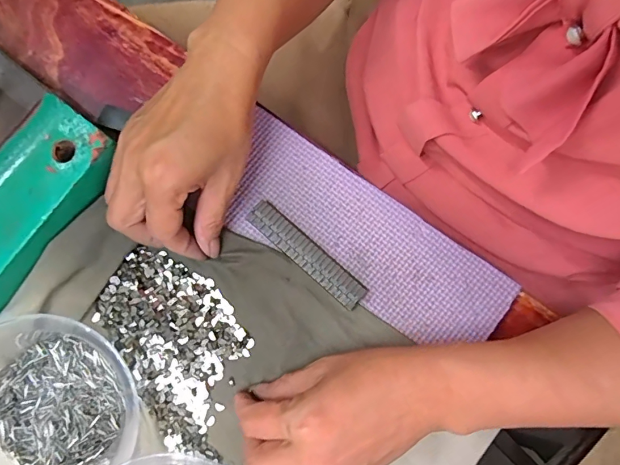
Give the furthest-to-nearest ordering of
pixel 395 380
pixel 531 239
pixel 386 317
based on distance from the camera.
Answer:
pixel 531 239
pixel 386 317
pixel 395 380

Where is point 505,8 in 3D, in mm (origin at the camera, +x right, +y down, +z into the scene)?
(100, -114, 227)

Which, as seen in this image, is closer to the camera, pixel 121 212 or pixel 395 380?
pixel 395 380

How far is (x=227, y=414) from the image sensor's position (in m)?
0.284

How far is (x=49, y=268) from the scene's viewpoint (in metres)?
0.284

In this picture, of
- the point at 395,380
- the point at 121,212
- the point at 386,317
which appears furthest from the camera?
the point at 386,317

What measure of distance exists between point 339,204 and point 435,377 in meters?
0.137

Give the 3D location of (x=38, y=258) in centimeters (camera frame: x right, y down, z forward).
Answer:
(-18.2, 1.8, 28.6)

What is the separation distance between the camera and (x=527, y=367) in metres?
0.226

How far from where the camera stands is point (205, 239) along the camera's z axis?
0.287 m

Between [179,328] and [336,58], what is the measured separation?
30.7 centimetres

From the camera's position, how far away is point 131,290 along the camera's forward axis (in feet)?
0.959

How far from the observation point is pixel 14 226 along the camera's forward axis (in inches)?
10.65

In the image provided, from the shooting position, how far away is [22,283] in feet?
0.938

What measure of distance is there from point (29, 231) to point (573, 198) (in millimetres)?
327

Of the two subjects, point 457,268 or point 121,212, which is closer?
point 121,212

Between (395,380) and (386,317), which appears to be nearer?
(395,380)

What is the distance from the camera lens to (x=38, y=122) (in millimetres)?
274

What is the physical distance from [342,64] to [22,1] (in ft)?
0.925

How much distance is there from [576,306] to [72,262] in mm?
390

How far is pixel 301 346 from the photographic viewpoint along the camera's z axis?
11.52 inches

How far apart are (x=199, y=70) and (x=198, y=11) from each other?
277 mm

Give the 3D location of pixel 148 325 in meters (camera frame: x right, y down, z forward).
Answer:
(-0.108, 0.063, 0.284)
